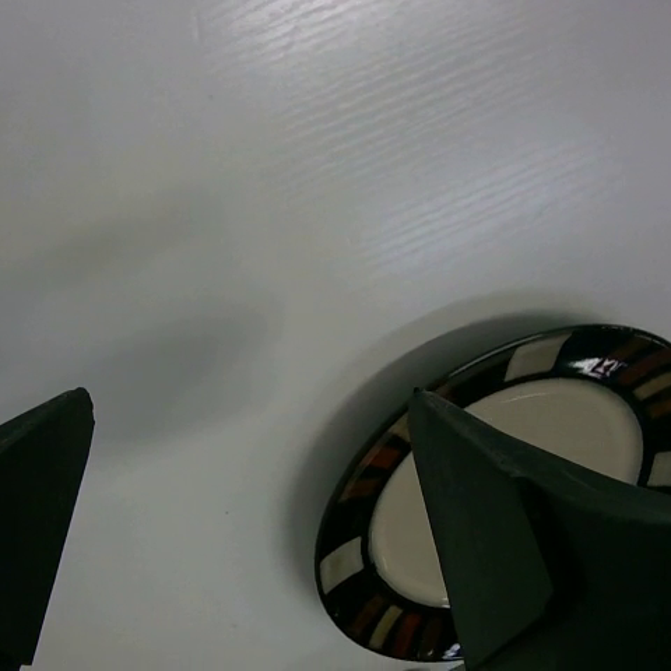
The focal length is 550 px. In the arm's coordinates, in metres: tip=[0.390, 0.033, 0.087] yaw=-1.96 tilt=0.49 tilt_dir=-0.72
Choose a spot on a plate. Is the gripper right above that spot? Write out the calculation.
Plate: at (611, 399)
Where the gripper would land: (222, 307)
Offset right in the image ≈ 0.193 m
Offset up in the image ≈ -0.063 m
Image right, in the arm's axes = (cos(yaw), sin(yaw)) = (cos(-1.96), sin(-1.96)) = (-0.379, -0.925)
Image up, in the arm's axes = (-sin(yaw), cos(yaw)) = (0.925, -0.379)
Move = offset right · image right + offset up · image up = 0.193 · (-0.379, -0.925) + (-0.063) · (0.925, -0.379) = (-0.131, -0.155) m
New position = tip + move = (0.390, 0.033) + (-0.131, -0.155) = (0.259, -0.122) m
Length of the move = √((-0.131)² + (-0.155)²) = 0.203 m
Lined up (within 0.02 m)? 0.203 ≥ 0.02, so no
